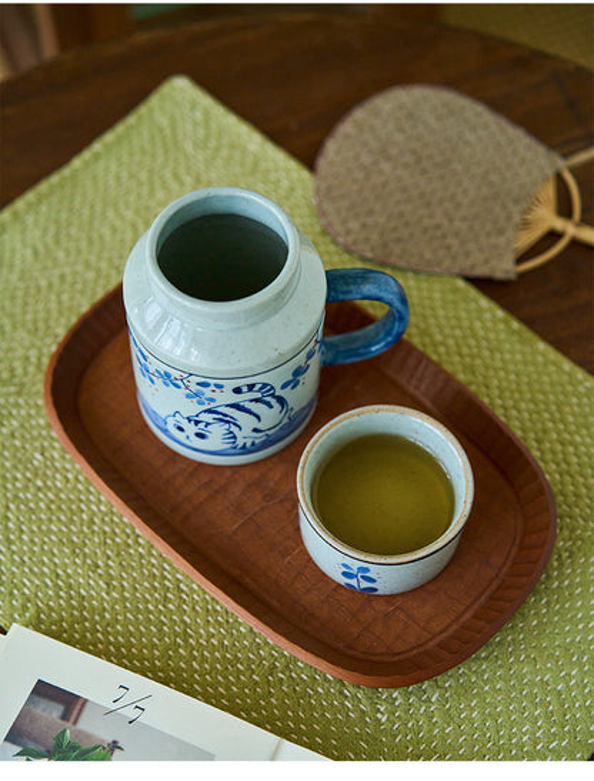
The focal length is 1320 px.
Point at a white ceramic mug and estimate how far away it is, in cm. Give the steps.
Location: (243, 339)
Opposite edges: (140, 404), (371, 270)
Apparent span = sqrt((371 - 140)^2 + (404 - 270)^2) = 267 px
Actual span: about 12.1 cm
Depth = focal length * actual span / apparent span = 1320 * 12.1 / 267 = 59.8 cm
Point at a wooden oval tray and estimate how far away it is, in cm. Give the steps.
Location: (263, 510)
Opposite edges: (49, 407), (529, 591)
Apparent span = sqrt((529 - 49)^2 + (591 - 407)^2) = 514 px
Actual span: about 25.5 cm
Depth = focal length * actual span / apparent span = 1320 * 25.5 / 514 = 65.5 cm
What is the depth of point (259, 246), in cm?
62.3
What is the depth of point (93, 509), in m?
0.673
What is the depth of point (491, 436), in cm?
66.9
